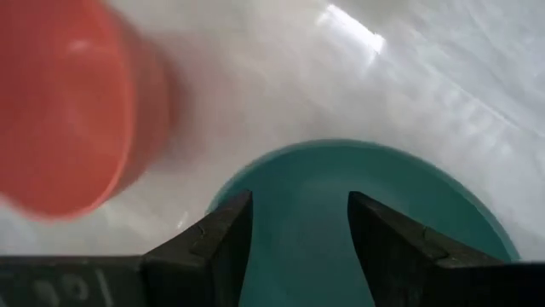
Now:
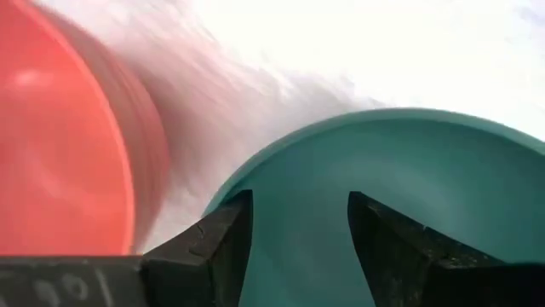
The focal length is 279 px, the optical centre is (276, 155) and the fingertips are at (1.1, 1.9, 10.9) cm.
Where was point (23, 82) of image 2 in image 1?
[74, 49]
